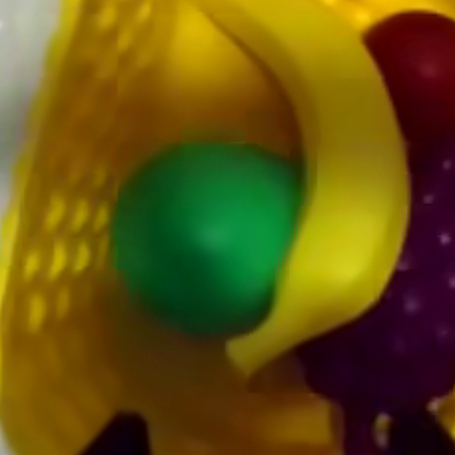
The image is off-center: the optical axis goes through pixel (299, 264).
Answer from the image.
(1) camera frame is x right, y down, z forward. where is the green pear, in mm?
Solution: (-30, -7, 222)
(2) How is the banana positioned relative to the camera? Give its x, y, z in mm, where the axes are x right, y down, z forward.
Solution: (9, -35, 226)
